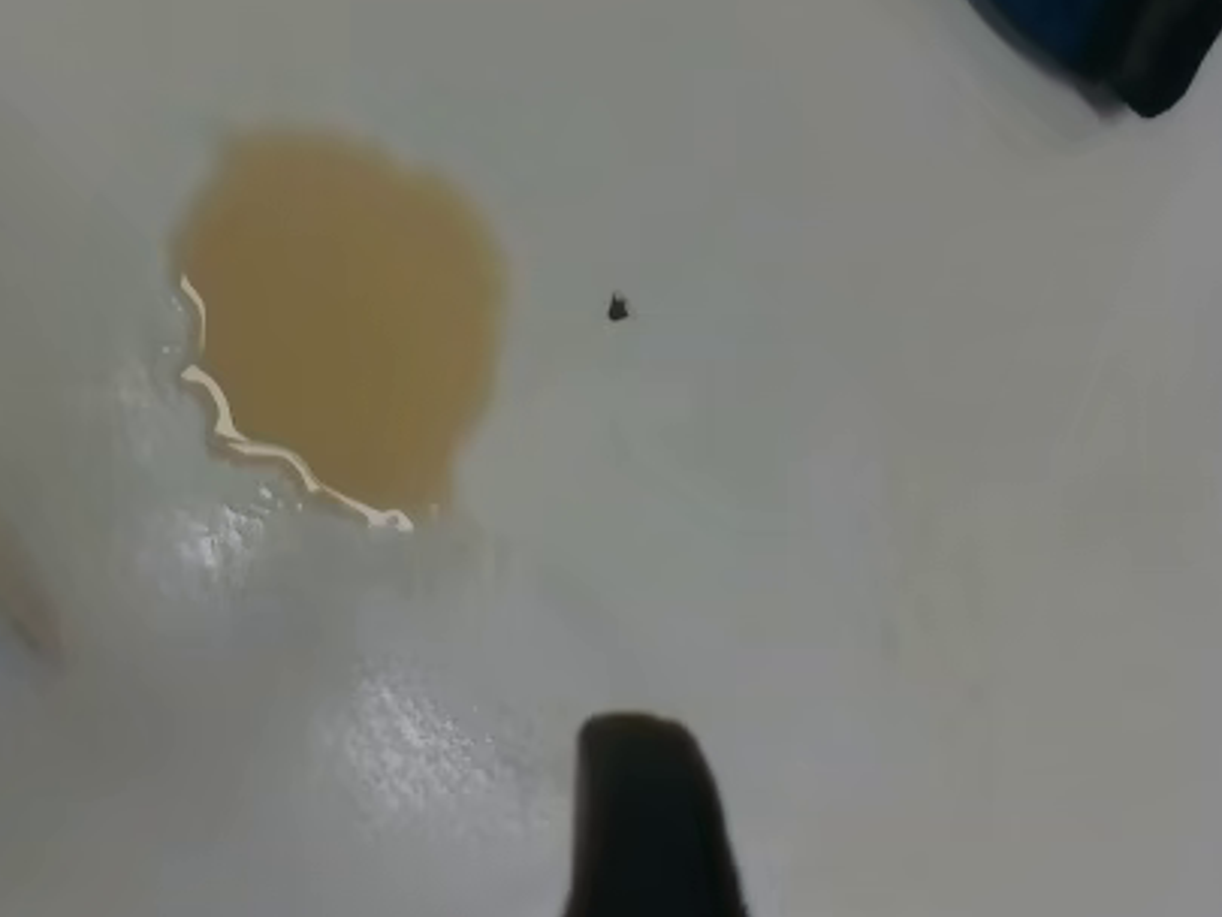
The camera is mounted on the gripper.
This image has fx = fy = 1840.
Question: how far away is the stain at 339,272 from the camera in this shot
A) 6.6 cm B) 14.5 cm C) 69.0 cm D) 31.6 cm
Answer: D) 31.6 cm

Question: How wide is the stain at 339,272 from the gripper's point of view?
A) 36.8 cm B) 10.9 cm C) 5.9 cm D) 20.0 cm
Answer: C) 5.9 cm

